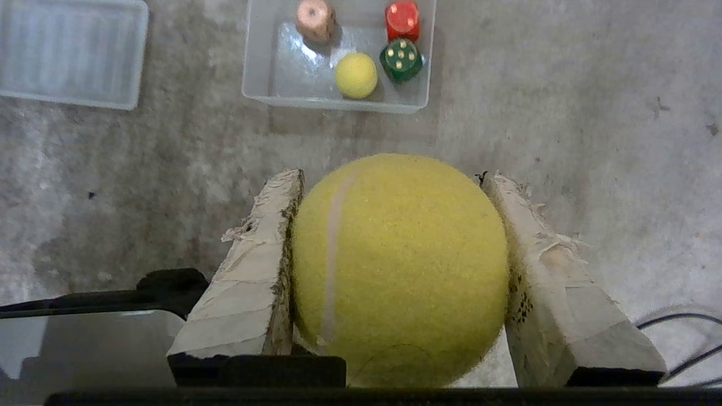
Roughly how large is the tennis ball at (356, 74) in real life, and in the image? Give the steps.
Physical size ≈ 6.4 cm
Edges: (356, 52), (356, 98)
Size in pixels = 98 - 52 = 46 px
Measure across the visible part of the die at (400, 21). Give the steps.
Physical size ≈ 4.8 cm
Edges: (386, 21), (419, 21)
Size in pixels = 419 - 386 = 33 px
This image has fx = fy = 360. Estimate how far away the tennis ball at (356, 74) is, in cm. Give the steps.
Depth = focal length · physical size / size in pixels = 360 · 6.4 / 46 = 50.1 cm
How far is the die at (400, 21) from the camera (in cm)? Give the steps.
Depth = focal length · physical size / size in pixels = 360 · 4.8 / 33 = 52.4 cm
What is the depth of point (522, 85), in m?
0.561
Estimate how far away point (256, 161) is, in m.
0.596
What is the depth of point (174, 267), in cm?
61.1
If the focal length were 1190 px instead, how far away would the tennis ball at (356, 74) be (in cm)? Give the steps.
Depth = focal length · physical size / size in pixels = 1190 · 6.4 / 46 = 165.6 cm
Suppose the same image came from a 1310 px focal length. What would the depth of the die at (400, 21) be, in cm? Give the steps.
Depth = focal length · physical size / size in pixels = 1310 · 4.8 / 33 = 190.5 cm
